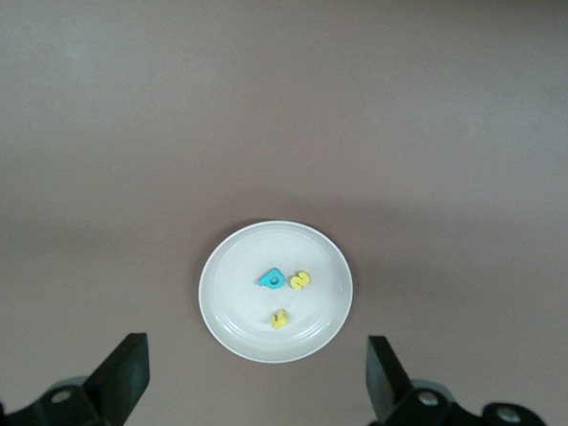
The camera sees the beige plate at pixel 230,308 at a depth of 49.8 centimetres.
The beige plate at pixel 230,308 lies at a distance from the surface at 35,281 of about 25.2 centimetres.
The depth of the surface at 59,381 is 51.1 centimetres.
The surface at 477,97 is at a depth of 46.2 centimetres.
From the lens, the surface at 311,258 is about 49.0 centimetres away.
